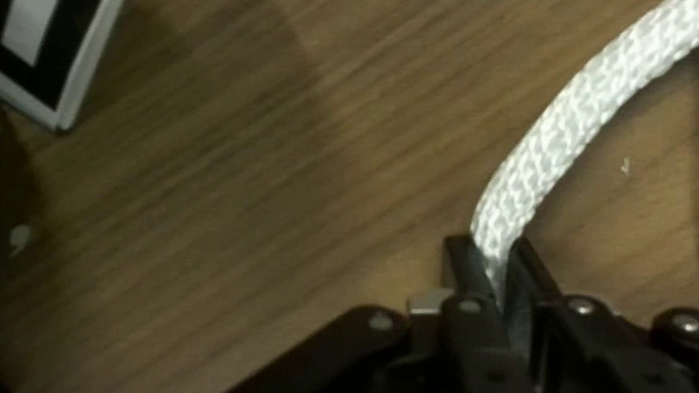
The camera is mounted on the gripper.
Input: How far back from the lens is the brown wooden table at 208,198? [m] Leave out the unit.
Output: 0.172
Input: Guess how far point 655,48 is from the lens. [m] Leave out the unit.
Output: 0.152
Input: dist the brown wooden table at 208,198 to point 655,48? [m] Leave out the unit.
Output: 0.120
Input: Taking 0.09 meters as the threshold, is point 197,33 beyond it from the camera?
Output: Yep
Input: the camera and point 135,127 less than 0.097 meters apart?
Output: Nope
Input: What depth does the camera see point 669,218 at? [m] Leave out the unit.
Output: 0.170
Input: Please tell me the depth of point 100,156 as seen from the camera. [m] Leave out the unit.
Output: 0.170
